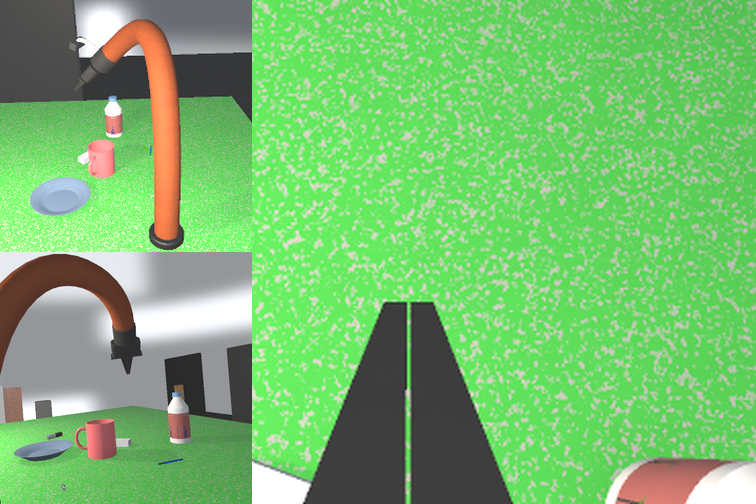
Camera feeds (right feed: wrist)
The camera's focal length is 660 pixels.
Checking: how far is the block at (259,501) from my camera right now? Roughly is fine.
33 centimeters
What is the depth value of point (293,323)? Roughly is fine.
38 centimeters
60 centimeters: is point (487,91) farther than that from the camera?
Nope
how far away is point (652,178) from the camera in this shot
Roughly is fine.
45 centimeters
how far is point (730,235) from the block at (259,501) in real life
Roughly is fine.
32 centimeters
Distance of point (730,235) from the lens? Roughly is fine.
45 centimeters
What depth does the camera see point (459,72) at? Roughly is fine.
44 centimeters
Checking: how far is point (720,358) from my camera right now? Roughly is fine.
42 centimeters
